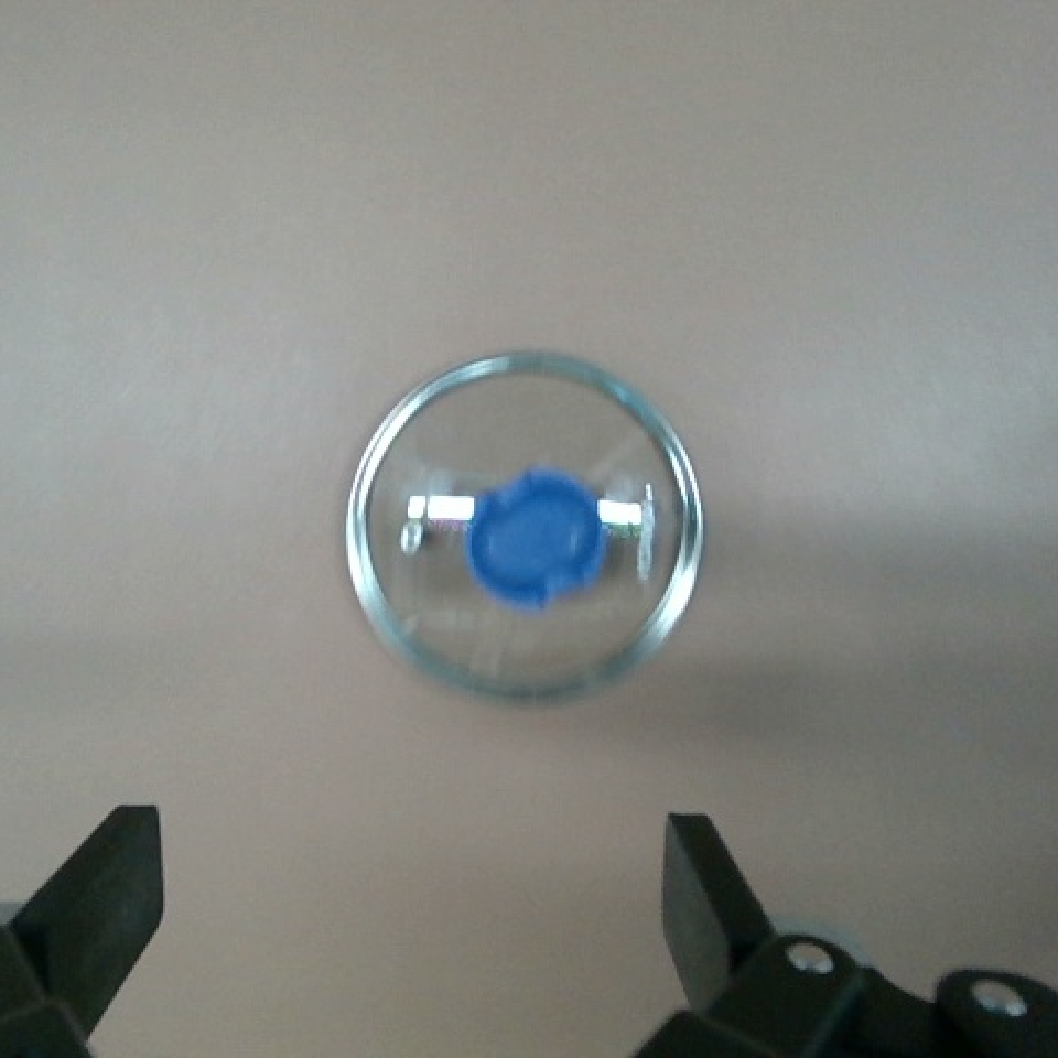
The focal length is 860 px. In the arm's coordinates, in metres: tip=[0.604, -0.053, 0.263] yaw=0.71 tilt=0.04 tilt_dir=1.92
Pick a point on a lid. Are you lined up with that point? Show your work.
Lid: pixel (523, 525)
Where the gripper would land: (440, 636)
Gap right in the picture ≈ 0.038 m
Gap up in the picture ≈ 0.057 m
Picture right, in the arm's axes = (cos(yaw), sin(yaw)) = (cos(0.71), sin(0.71)) = (0.758, 0.652)
Picture up, in the arm's axes = (-sin(yaw), cos(yaw)) = (-0.652, 0.758)
Move = gap right * picture right + gap up * picture up = 0.038 * (0.758, 0.652) + 0.057 * (-0.652, 0.758) = (-0.008, 0.068) m
New position = tip + move = (0.604, -0.053) + (-0.008, 0.068) = (0.596, 0.015) m
Distance to move = sqrt((-0.008)^2 + 0.068^2) = 0.068 m
Lined up (within 0.02 m)? 0.068 >= 0.02, so no
